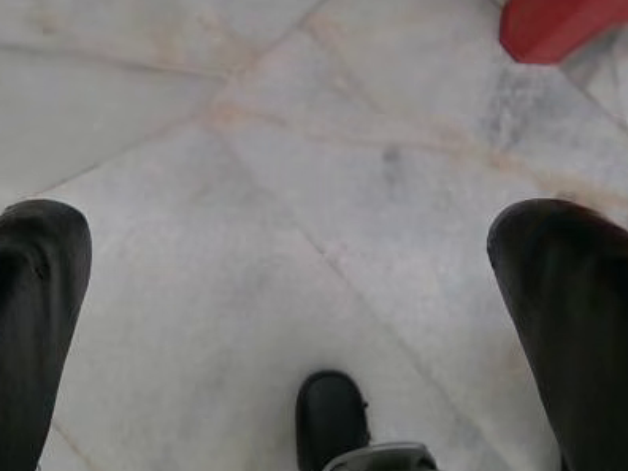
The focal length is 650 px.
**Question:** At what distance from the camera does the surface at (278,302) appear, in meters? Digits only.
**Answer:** 0.653

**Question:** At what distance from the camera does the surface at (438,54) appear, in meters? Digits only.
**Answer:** 0.677

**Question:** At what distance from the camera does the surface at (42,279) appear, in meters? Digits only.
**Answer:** 0.077

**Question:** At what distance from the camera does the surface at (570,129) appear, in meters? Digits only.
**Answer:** 0.679

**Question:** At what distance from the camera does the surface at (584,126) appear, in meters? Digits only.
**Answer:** 0.680

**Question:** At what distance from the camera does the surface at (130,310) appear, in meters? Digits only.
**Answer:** 0.649

